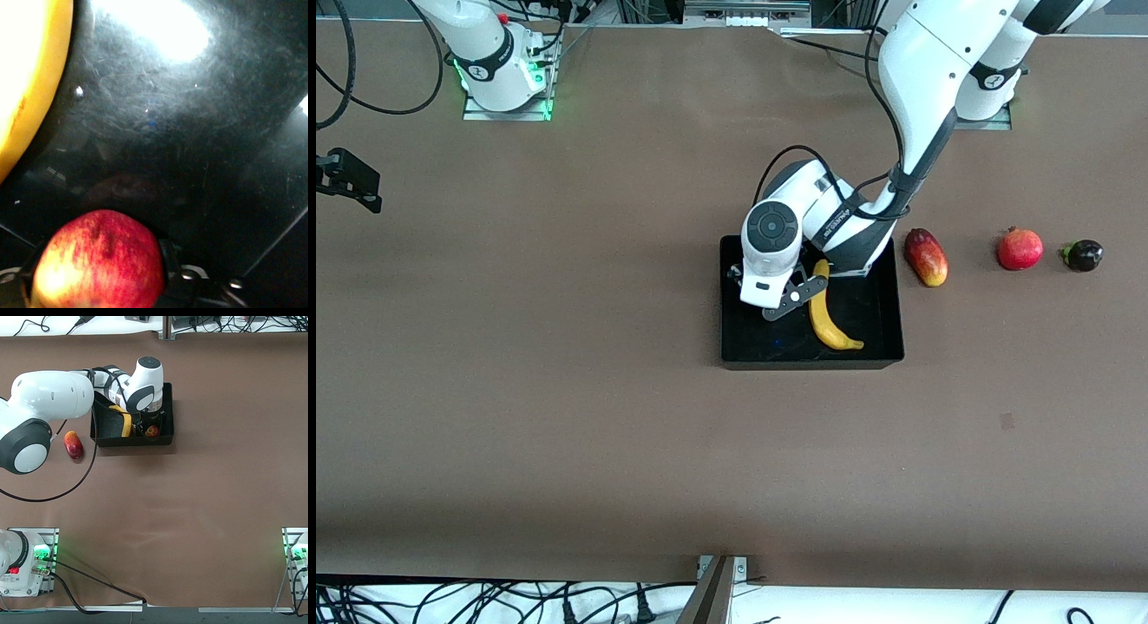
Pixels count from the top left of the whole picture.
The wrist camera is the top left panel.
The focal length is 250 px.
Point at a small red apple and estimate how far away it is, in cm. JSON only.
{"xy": [101, 259], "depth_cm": 11.4}
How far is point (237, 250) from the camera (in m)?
0.159
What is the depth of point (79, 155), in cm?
15.7
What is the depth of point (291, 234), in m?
0.151
